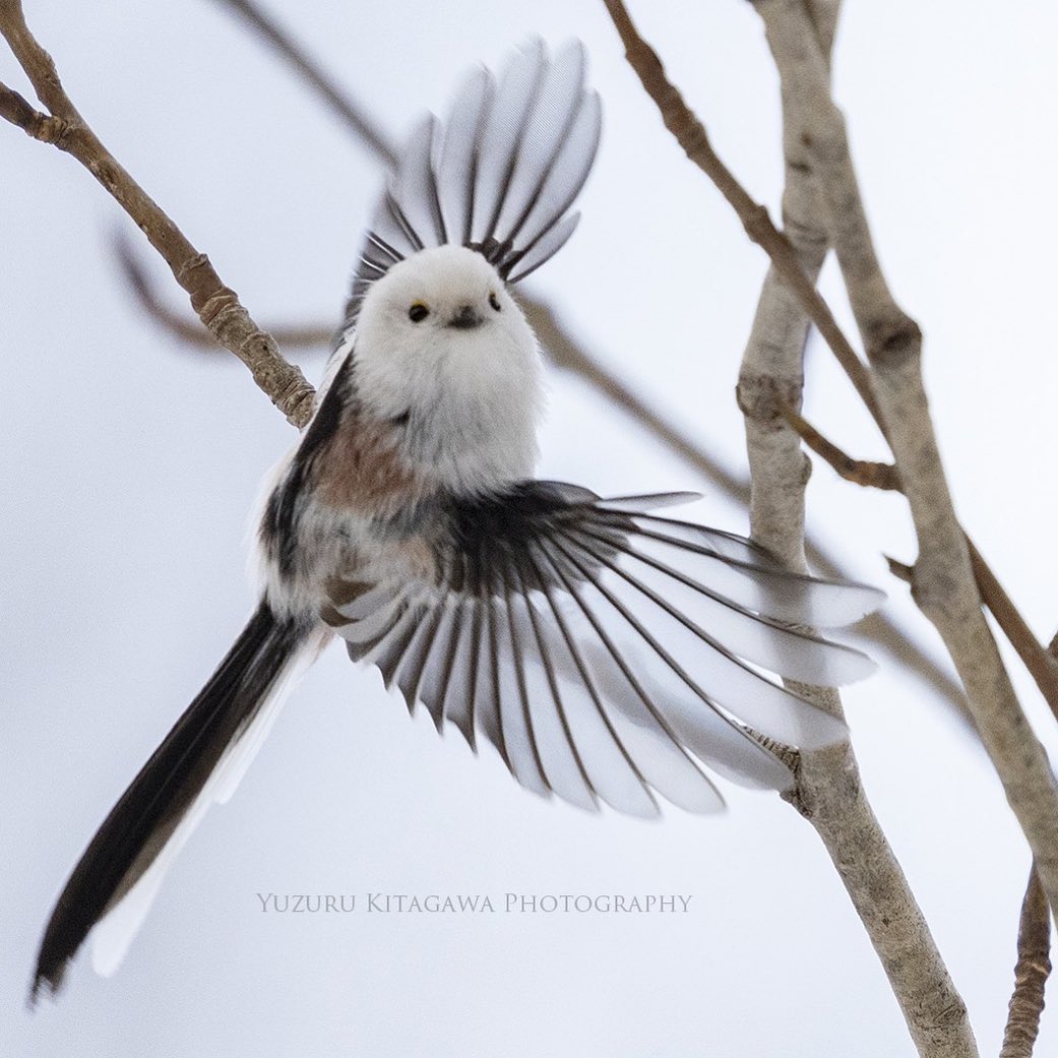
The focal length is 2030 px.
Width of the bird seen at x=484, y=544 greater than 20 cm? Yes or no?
No.
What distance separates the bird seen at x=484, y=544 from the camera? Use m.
Approx. 0.322 m.
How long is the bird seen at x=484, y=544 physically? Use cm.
Approx. 16.5 cm.
